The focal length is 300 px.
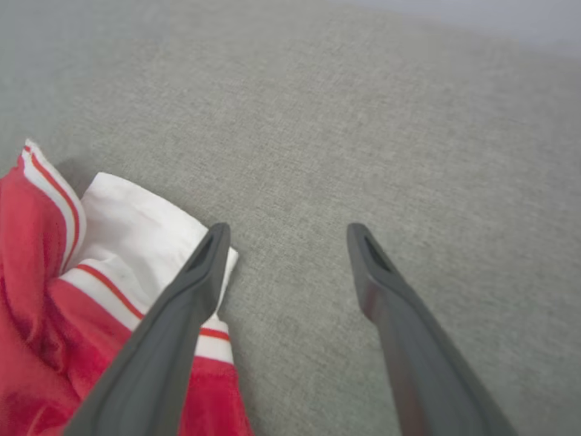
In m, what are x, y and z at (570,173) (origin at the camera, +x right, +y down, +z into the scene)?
(0.161, -0.026, 0.165)

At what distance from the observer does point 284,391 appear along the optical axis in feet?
0.463

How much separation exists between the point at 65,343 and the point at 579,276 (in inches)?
9.87

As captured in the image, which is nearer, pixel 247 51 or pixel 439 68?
pixel 439 68

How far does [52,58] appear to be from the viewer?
27.7cm

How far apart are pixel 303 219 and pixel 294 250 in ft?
0.062

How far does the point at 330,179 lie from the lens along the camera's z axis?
0.179 metres

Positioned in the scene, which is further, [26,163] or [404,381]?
[26,163]

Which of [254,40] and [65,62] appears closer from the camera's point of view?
[254,40]

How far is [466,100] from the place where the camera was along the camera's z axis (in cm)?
19.5

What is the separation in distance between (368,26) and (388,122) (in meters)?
0.108

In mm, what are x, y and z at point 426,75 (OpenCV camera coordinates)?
(97, -101, 208)

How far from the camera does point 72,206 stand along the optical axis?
15.7cm

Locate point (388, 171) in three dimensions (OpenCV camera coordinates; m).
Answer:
(0.059, -0.028, 0.177)

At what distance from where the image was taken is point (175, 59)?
0.246 metres

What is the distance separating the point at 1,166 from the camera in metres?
0.226

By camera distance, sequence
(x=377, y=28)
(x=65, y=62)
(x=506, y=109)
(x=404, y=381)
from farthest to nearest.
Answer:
(x=65, y=62), (x=377, y=28), (x=506, y=109), (x=404, y=381)

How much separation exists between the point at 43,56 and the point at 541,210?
43.6 centimetres

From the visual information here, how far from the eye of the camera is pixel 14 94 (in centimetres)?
26.2

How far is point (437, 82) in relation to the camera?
0.670 ft

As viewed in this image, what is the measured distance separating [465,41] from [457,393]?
0.259m

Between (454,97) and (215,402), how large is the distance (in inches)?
8.99

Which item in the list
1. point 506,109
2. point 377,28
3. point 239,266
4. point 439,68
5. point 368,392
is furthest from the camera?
point 377,28
